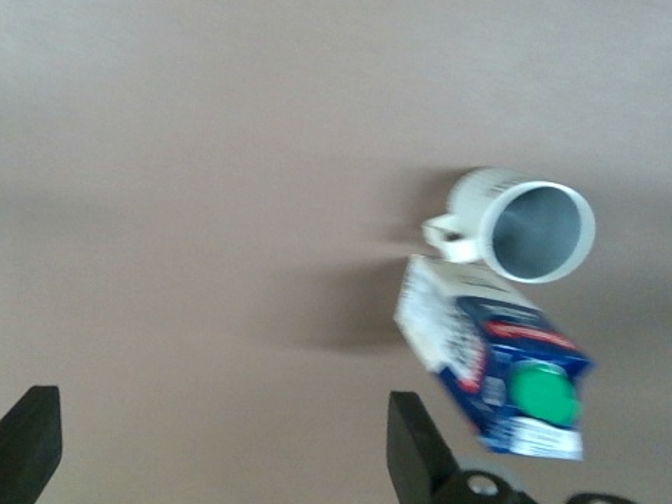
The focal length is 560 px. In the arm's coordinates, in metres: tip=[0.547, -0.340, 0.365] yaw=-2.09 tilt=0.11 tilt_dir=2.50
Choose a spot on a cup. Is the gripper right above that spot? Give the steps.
Cup: pixel (523, 227)
Where the gripper would land: (254, 200)
Error right in the picture: about 0.252 m
Error up in the picture: about -0.028 m
Picture right, in the arm's axes = (cos(yaw), sin(yaw)) = (cos(-2.09), sin(-2.09)) = (-0.496, -0.868)
Picture up, in the arm's axes = (-sin(yaw), cos(yaw)) = (0.868, -0.496)
Move = error right * picture right + error up * picture up = 0.252 * (-0.496, -0.868) + (-0.028) * (0.868, -0.496) = (-0.149, -0.205) m
Target = tip + move = (0.547, -0.340) + (-0.149, -0.205) = (0.398, -0.545) m
Length of the move = sqrt((-0.149)^2 + (-0.205)^2) = 0.253 m
Lined up (within 0.02 m)? 0.253 >= 0.02, so no
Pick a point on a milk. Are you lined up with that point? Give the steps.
Milk: pixel (498, 369)
Where the gripper would land: (254, 200)
Error right in the picture: about 0.162 m
Error up in the picture: about -0.082 m
Picture right, in the arm's axes = (cos(yaw), sin(yaw)) = (cos(-2.09), sin(-2.09)) = (-0.496, -0.868)
Picture up, in the arm's axes = (-sin(yaw), cos(yaw)) = (0.868, -0.496)
Move = error right * picture right + error up * picture up = 0.162 * (-0.496, -0.868) + (-0.082) * (0.868, -0.496) = (-0.152, -0.100) m
Target = tip + move = (0.547, -0.340) + (-0.152, -0.100) = (0.395, -0.440) m
Length of the move = sqrt((-0.152)^2 + (-0.100)^2) = 0.182 m
Lined up (within 0.02 m)? 0.182 >= 0.02, so no
